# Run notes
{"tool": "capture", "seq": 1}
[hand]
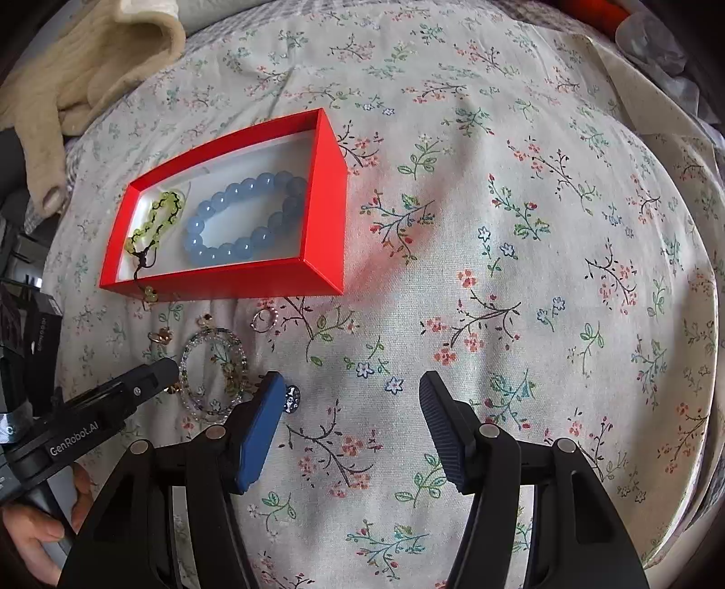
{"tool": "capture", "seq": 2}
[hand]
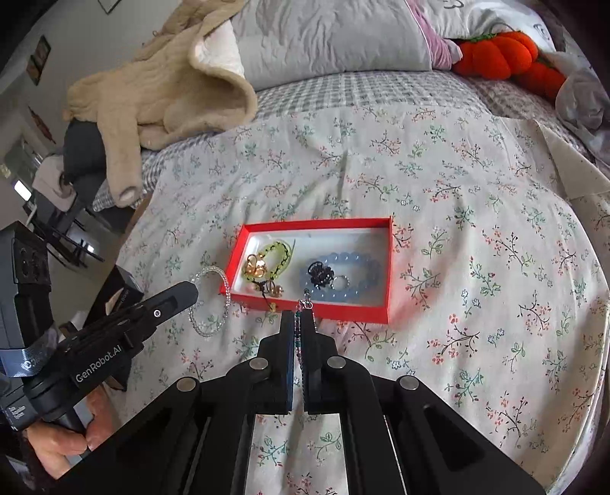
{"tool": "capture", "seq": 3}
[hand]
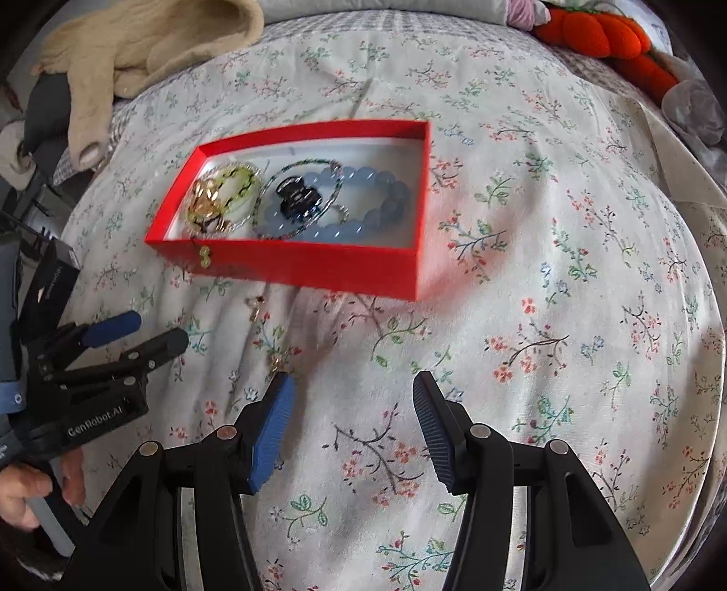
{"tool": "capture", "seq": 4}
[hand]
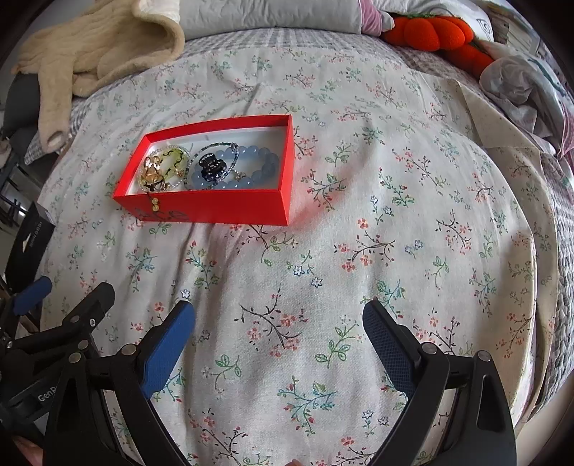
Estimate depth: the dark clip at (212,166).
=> 0.178 m.
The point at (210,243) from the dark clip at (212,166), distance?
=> 0.075 m.
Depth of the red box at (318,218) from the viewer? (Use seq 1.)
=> 0.120 m.
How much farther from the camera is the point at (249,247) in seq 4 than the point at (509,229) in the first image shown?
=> 0.045 m.
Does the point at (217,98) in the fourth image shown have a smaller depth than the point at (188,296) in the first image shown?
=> No.
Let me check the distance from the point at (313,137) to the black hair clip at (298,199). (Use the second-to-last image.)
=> 0.060 m.
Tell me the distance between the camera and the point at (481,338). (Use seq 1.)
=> 0.142 m.
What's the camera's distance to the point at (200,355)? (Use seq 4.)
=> 0.157 m.
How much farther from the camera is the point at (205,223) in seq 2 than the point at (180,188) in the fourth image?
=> 0.205 m.
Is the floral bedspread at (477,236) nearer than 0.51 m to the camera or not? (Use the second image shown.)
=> Yes.
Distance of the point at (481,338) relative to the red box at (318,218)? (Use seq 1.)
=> 0.106 m.
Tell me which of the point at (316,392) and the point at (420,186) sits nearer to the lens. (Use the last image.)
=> The point at (316,392).
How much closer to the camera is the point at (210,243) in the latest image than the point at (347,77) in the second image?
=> 0.311 m.
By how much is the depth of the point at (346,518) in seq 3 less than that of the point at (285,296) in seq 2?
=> 0.127 m.
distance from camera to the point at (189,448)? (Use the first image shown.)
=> 0.064 m.
